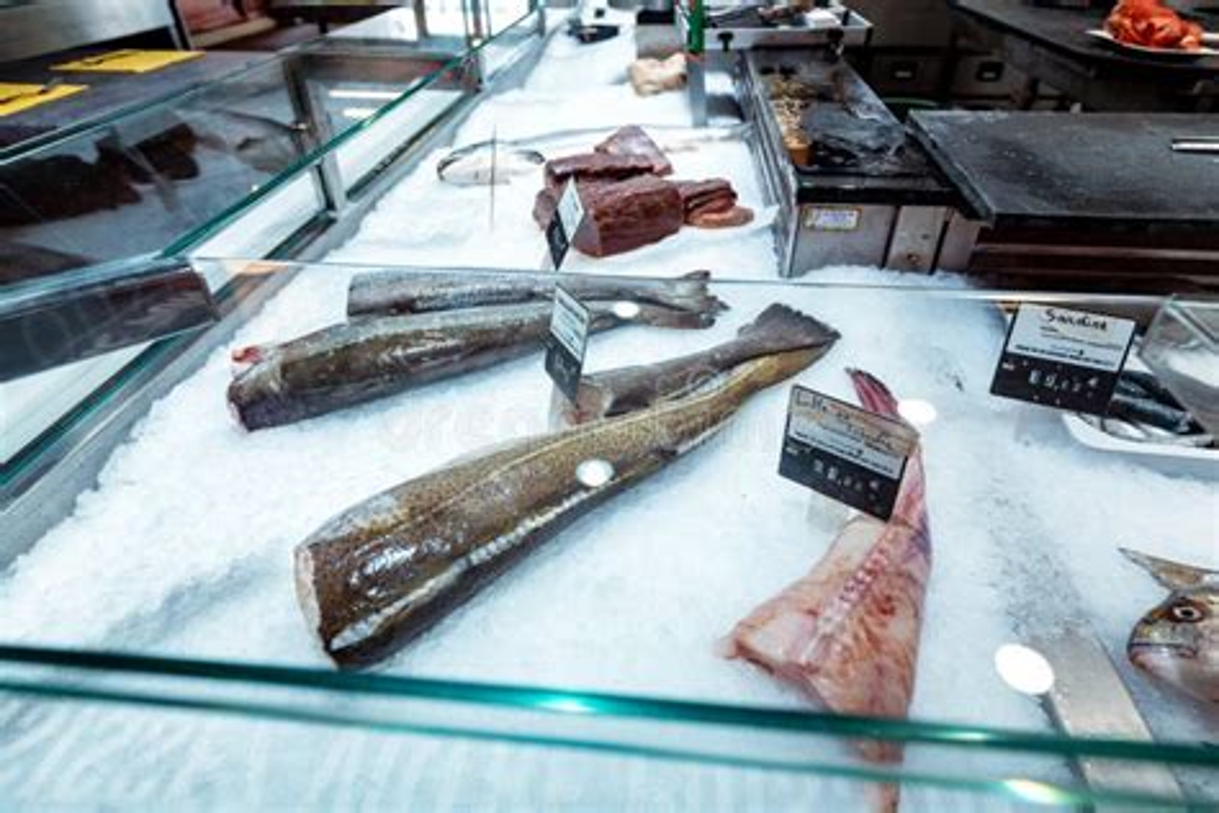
[INFO] distance camera to the stack of red fish steak at pixel 633,196: 94 centimetres
[INFO] distance camera to the price tag holder at pixel 1063,358: 60 centimetres
[INFO] distance camera to the paper price card at pixel 844,451: 52 centimetres
[INFO] distance camera to the point at 204,389: 69 centimetres
[INFO] distance camera to the point at 1011,667: 48 centimetres
[INFO] distance camera to the point at 173,626: 50 centimetres
[INFO] range to the point at 808,608: 49 centimetres
